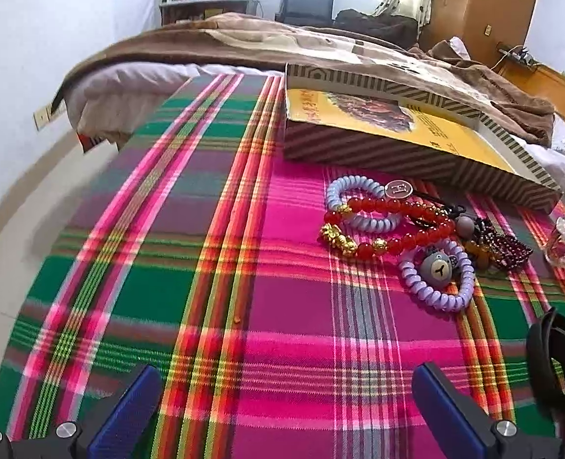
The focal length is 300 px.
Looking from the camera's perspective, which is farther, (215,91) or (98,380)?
(215,91)

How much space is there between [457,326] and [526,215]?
8.16 inches

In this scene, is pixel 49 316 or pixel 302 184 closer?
pixel 49 316

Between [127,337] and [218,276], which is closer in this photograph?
[127,337]

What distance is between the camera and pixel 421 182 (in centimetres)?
24.7

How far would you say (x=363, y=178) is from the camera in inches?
8.59

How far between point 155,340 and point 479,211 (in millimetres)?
267

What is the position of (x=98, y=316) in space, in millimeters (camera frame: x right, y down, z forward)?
(-91, 39, 124)

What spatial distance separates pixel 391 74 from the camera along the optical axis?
83.5 cm

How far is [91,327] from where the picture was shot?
0.12 metres

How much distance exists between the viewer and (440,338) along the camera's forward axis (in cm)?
13.3

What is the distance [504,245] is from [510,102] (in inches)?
58.31

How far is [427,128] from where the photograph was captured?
13.67 inches

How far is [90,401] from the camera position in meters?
0.09

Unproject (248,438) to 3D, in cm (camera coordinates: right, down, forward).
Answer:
(-1.3, 7.7, 9.3)

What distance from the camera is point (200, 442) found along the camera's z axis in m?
0.09

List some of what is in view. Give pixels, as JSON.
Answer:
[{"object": "band", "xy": [539, 364]}]

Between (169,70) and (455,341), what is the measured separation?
704mm
